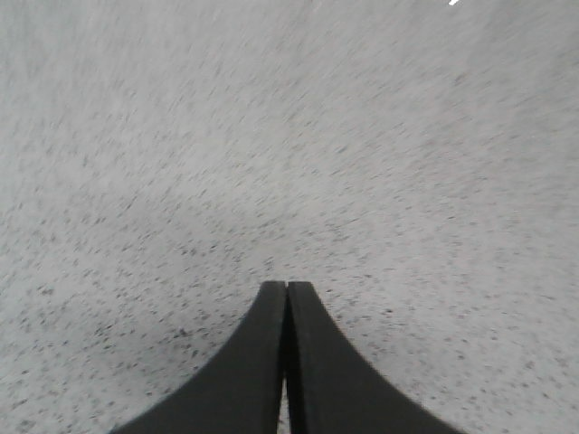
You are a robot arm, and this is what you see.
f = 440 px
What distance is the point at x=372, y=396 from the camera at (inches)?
2.6 inches
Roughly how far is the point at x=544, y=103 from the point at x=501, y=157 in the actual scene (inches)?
3.0 inches
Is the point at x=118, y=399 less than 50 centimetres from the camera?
yes
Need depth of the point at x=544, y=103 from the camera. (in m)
0.366 metres
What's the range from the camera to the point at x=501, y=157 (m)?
0.332 metres
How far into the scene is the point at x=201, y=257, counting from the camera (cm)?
27.6 centimetres
